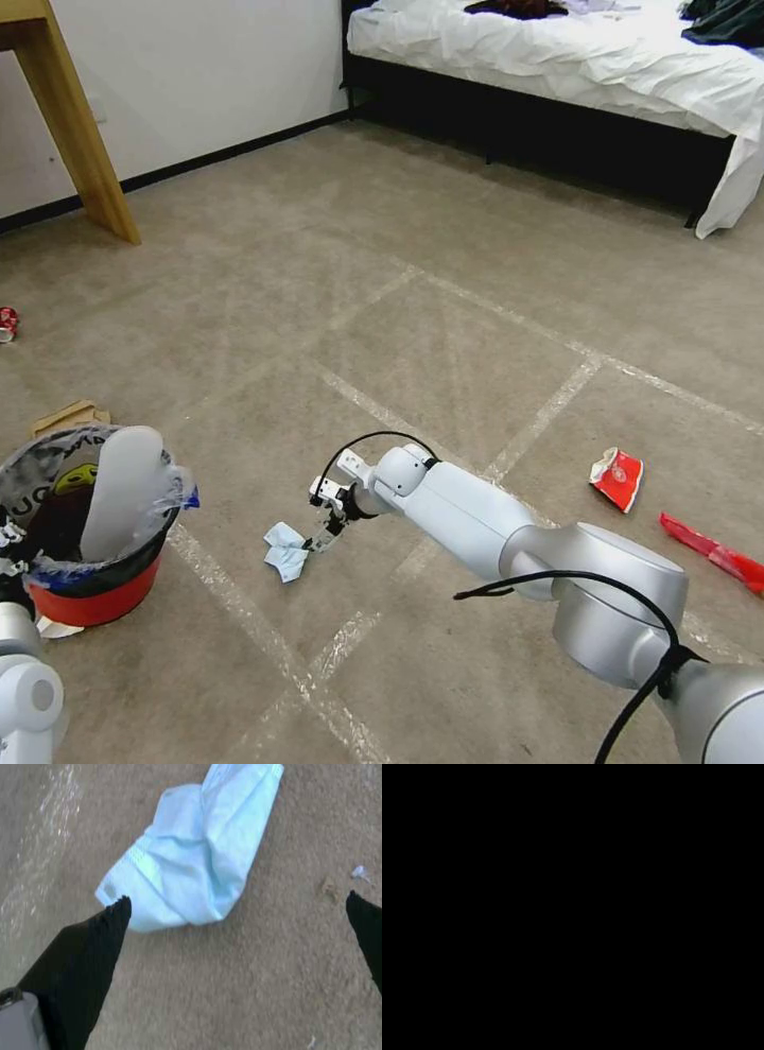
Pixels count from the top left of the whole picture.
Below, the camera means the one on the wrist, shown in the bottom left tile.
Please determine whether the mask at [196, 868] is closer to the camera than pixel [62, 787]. Yes
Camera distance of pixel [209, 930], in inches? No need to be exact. 7 inches
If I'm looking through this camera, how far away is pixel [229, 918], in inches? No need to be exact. 7 inches
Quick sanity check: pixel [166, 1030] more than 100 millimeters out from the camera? Yes
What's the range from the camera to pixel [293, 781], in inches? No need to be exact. 7 inches
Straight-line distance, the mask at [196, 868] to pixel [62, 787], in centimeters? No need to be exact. 14 centimeters
